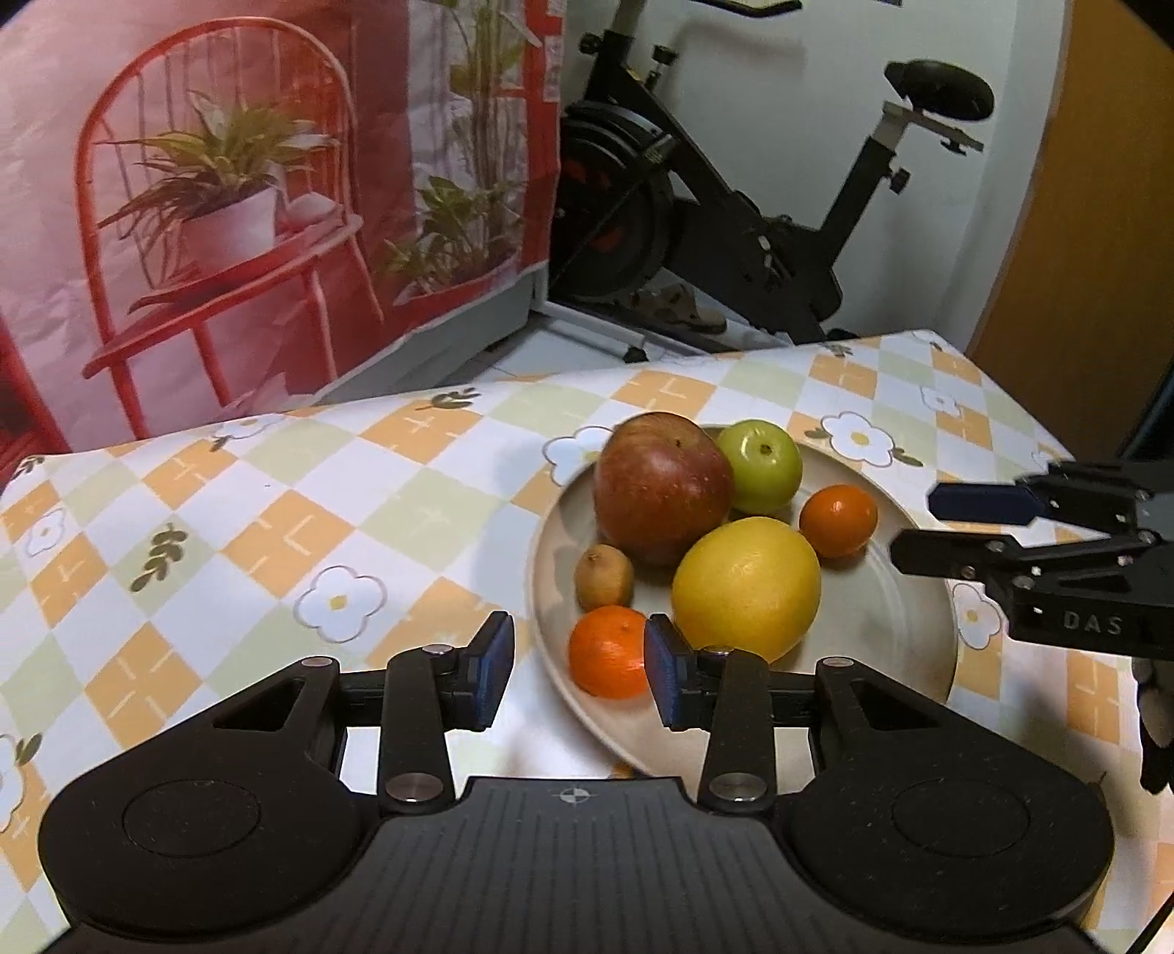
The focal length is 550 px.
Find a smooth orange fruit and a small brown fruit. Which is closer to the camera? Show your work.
Smooth orange fruit: at (605, 654), depth ≈ 19.2 cm
Small brown fruit: at (605, 574), depth ≈ 22.0 cm
Depths: 19.2 < 22.0
Answer: smooth orange fruit
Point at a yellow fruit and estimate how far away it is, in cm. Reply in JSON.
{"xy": [748, 581], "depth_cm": 18.5}
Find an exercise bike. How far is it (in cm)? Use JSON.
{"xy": [621, 227], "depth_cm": 113.2}
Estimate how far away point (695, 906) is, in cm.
4.1
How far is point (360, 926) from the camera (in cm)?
3.7
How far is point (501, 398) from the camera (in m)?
0.347
